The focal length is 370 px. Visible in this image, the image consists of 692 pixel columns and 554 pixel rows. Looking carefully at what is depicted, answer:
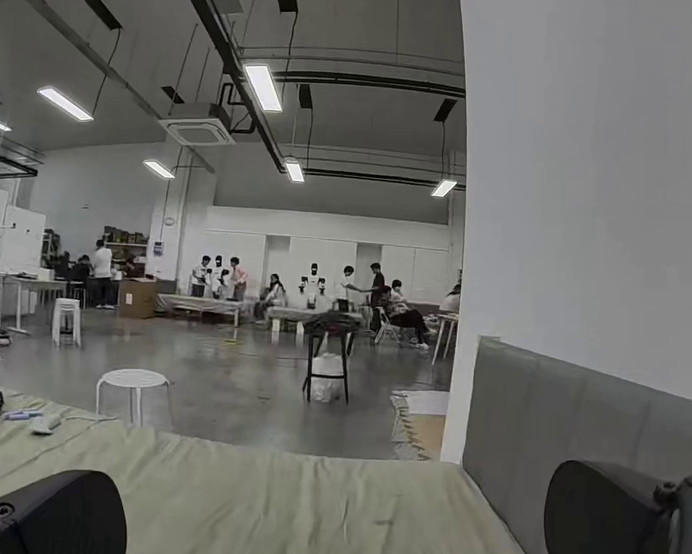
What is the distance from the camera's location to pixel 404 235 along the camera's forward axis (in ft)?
29.271

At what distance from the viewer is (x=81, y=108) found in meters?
4.722

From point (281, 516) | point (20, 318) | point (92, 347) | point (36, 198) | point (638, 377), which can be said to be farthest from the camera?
point (36, 198)

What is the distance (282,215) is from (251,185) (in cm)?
114.6

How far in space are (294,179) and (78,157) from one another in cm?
670.2

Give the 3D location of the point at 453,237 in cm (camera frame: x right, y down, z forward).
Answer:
(263.8, -96.6, 895.1)

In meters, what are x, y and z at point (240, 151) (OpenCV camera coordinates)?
(-2.665, -3.226, 8.974)

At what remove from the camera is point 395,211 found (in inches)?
354.38

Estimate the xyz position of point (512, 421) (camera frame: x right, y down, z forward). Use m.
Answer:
(0.365, 0.313, 0.729)

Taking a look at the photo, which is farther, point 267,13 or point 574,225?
point 267,13

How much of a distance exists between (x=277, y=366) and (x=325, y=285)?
14.690 feet

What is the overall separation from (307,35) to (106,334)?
5982 mm

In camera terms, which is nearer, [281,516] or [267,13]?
[281,516]

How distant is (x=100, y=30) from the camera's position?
197.58 inches

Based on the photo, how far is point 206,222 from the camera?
28.776ft

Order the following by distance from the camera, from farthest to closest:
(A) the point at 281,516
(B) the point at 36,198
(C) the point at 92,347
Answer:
1. (B) the point at 36,198
2. (C) the point at 92,347
3. (A) the point at 281,516

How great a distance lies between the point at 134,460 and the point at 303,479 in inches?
17.15

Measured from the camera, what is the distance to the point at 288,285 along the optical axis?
8.709 metres

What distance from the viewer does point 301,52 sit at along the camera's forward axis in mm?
6271

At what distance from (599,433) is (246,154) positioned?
31.516ft

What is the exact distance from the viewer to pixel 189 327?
6.673m

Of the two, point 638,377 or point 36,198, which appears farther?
point 36,198

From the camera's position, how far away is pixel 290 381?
12.364 feet
